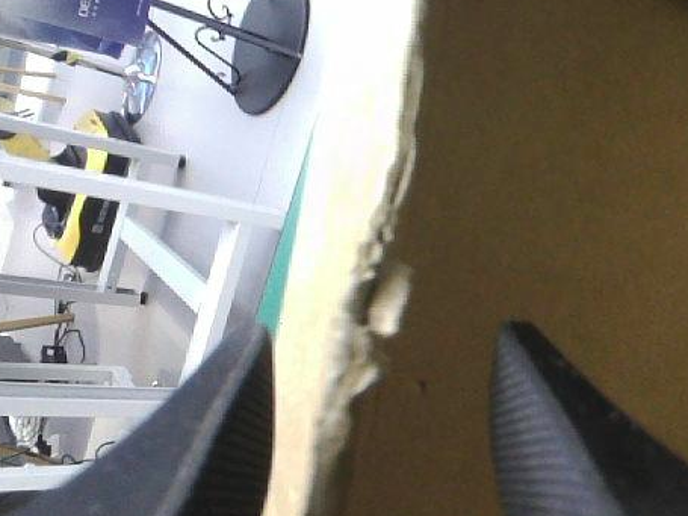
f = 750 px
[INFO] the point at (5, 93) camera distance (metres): 4.45
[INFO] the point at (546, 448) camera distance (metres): 0.09
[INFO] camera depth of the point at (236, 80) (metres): 2.80
